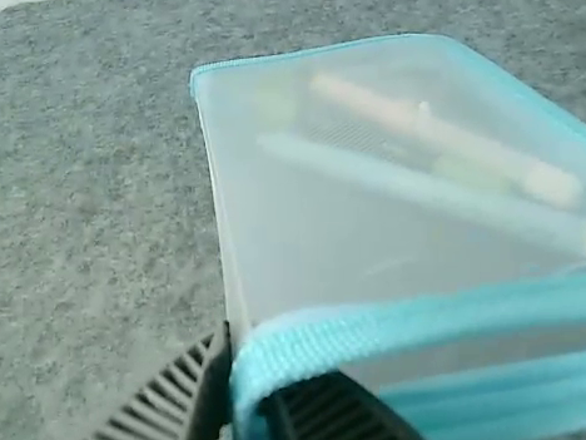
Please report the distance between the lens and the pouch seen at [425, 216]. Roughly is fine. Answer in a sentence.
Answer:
The pouch seen at [425, 216] appears at a camera distance of 206 millimetres.
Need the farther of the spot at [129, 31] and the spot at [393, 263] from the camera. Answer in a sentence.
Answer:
Between the spot at [129, 31] and the spot at [393, 263], the more distant from the lens is the spot at [129, 31].
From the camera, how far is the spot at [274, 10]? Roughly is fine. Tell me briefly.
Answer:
The depth of the spot at [274, 10] is 339 millimetres.
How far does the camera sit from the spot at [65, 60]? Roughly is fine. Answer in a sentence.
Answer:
Looking through the camera, the spot at [65, 60] is about 343 millimetres away.
